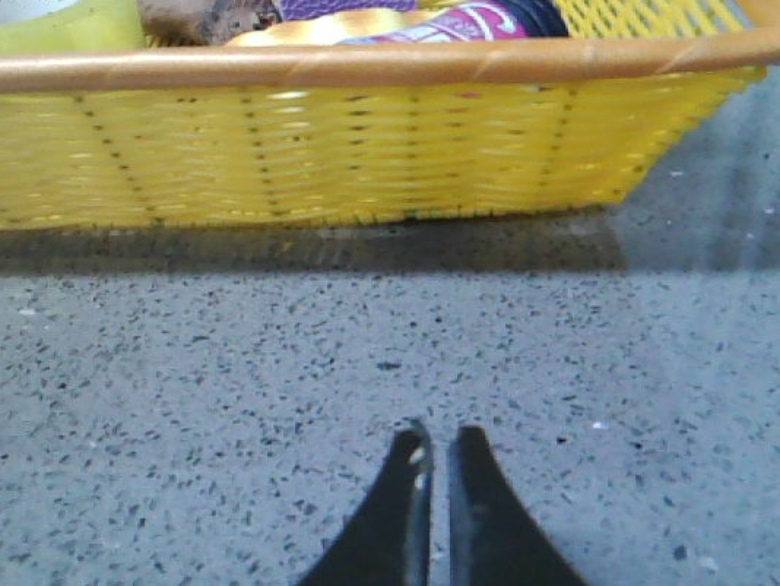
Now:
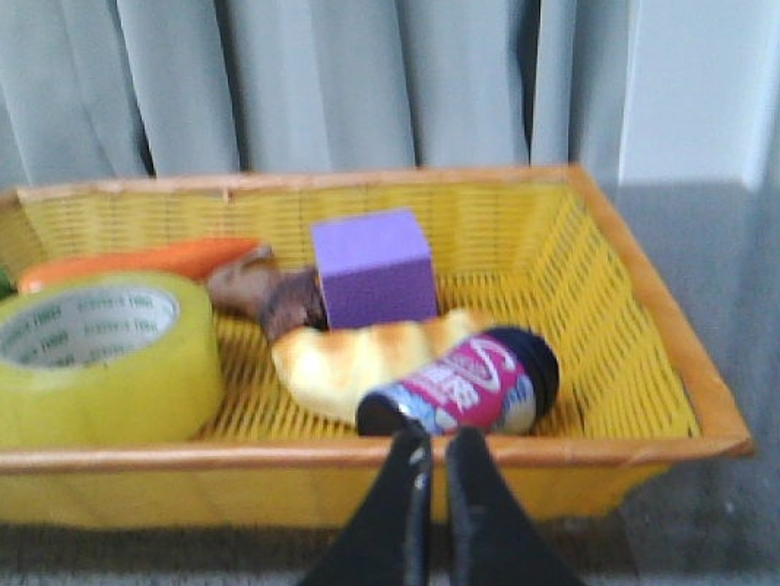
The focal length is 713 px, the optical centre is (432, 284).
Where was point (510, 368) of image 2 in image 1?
[508, 30]
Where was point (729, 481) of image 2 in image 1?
[768, 187]
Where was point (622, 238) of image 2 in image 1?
out of view
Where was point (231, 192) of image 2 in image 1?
out of view
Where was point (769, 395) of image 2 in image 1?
out of view
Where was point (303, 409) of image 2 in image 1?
hidden
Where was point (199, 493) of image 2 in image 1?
[103, 151]
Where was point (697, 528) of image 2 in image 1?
[730, 229]
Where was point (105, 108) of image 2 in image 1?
out of view
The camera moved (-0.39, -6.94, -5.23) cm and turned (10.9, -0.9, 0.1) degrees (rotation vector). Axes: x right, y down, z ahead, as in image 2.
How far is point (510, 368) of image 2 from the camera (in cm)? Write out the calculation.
In image 1: (508, 30)
Lens distortion: small
Corrected for the turn = (508, 30) rotated by (-10.9, 0.9, -0.1) degrees = (515, 174)
Parallax in y = 174 - 368 = -194 px
Pixels from centre = 174 - 284 = -110 px
Depth = (focal length * move down - pixels from centre * move ahead) / parallax = (713 * (-6.94) - (-110) * (-5.23)) / (-194) = (-4948.22 - 575.3) / (-194) = -5523.52 / (-194) = 28.5 cm
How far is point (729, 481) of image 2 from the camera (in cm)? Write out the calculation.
In image 1: (768, 187)
Lens distortion: small
Corrected for the turn = (768, 187) rotated by (-10.9, 0.9, -0.1) degrees = (779, 322)
Parallax in y = 322 - 481 = -159 px
Pixels from centre = 322 - 284 = 38 px
Depth = (focal length * move down - pixels from centre * move ahead) / parallax = (713 * (-6.94) - 38 * (-5.23)) / (-159) = (-4948.22 - (-198.74)) / (-159) = -4749.48 / (-159) = 29.9 cm
